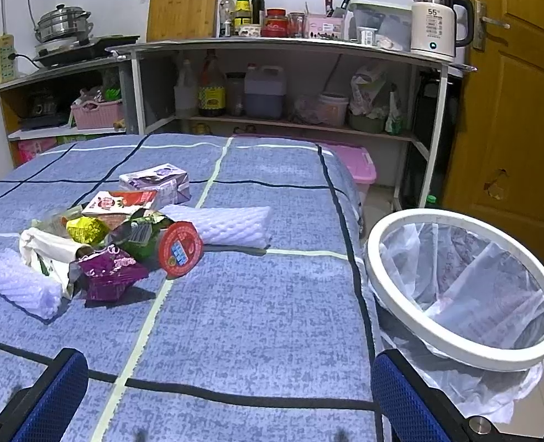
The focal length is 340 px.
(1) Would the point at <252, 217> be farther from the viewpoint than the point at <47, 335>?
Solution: yes
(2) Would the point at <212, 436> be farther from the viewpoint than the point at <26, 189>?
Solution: no
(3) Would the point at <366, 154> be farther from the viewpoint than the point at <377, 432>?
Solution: yes
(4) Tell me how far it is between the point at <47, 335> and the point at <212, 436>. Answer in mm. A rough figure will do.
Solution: about 148 mm
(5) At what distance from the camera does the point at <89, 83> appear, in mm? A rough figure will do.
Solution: about 1195 mm
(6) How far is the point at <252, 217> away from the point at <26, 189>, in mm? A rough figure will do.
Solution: about 397 mm
